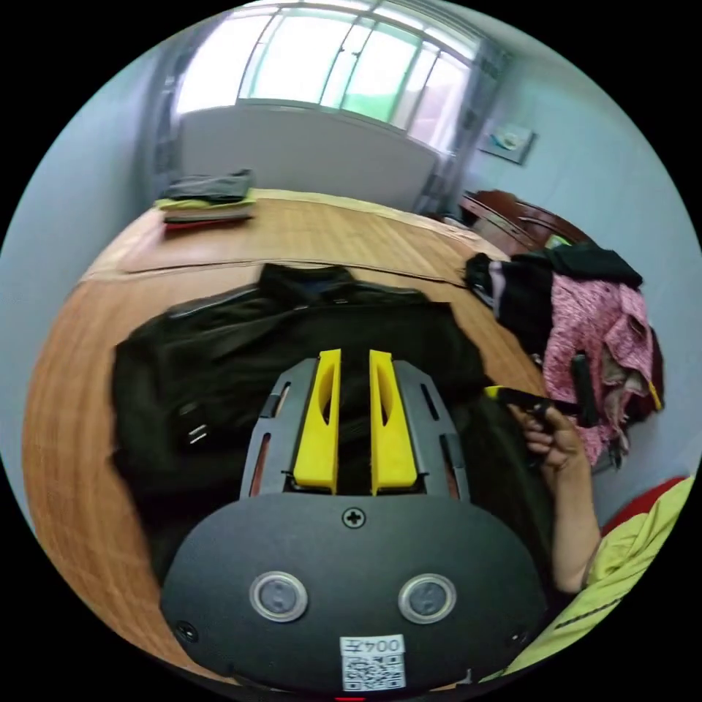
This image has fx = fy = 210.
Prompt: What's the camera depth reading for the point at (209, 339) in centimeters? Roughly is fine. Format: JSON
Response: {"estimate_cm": 20}

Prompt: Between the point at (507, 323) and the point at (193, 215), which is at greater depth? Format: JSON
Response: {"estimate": "point at (507, 323)"}

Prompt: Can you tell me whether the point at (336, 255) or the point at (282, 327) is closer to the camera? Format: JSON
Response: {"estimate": "point at (282, 327)"}

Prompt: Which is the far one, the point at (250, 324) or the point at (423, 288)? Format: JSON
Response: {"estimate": "point at (423, 288)"}

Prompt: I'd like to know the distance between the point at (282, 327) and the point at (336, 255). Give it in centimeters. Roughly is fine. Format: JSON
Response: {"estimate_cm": 28}

